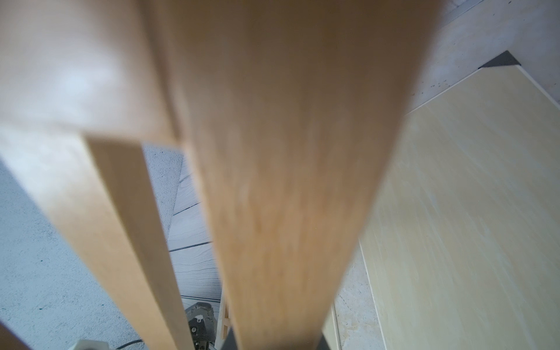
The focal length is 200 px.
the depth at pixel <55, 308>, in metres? Along the camera's viewing axis, pixel <55, 308> is 0.536m out.
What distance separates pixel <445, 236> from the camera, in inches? The range from the camera to pixel <445, 236> is 11.7in.
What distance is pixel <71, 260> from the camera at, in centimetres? The camera is separated from pixel <71, 260> by 55.6cm.
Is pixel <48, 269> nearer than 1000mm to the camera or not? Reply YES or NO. YES
